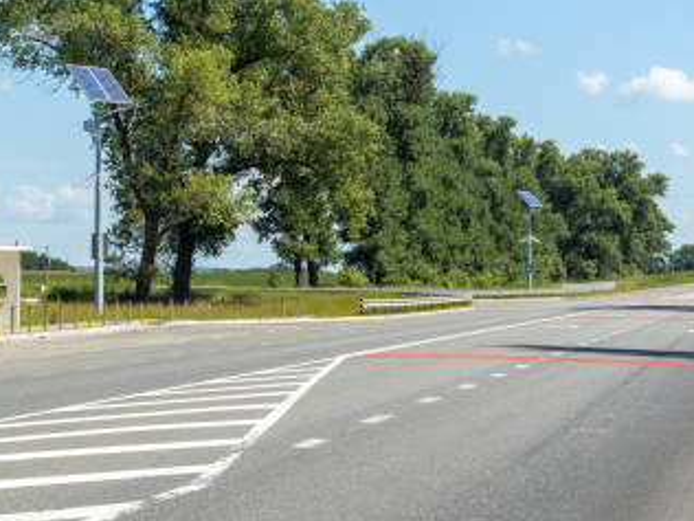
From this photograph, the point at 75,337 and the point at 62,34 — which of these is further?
the point at 62,34

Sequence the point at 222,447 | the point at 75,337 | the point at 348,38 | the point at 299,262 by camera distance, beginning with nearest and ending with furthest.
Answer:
the point at 222,447, the point at 75,337, the point at 348,38, the point at 299,262

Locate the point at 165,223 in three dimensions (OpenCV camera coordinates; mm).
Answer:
(-7831, -1615, 45811)

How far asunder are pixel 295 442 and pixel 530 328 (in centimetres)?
2397

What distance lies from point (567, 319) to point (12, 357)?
913 inches

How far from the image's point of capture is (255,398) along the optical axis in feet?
45.8

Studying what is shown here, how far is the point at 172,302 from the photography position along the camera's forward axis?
4436 centimetres

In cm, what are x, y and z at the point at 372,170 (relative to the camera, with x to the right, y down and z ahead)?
(180, -648, 7659)

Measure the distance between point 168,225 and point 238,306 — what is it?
15.2 ft

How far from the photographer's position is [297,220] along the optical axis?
4992 centimetres

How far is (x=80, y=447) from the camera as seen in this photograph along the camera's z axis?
986 centimetres

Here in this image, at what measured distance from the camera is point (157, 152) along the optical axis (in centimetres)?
4405

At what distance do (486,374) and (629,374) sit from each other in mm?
2578

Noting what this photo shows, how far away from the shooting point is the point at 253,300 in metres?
50.1

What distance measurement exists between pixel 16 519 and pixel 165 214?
39.5m

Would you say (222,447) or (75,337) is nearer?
(222,447)

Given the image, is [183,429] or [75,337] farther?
[75,337]

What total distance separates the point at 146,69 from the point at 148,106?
157cm

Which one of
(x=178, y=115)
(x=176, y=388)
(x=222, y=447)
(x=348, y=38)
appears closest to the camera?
(x=222, y=447)

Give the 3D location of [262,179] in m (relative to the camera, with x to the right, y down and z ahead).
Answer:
(-3.88, -3.72, 48.62)

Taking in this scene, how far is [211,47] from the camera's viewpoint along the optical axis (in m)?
44.9

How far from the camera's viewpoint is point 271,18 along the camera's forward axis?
4776 cm

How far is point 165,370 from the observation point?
18.6 metres
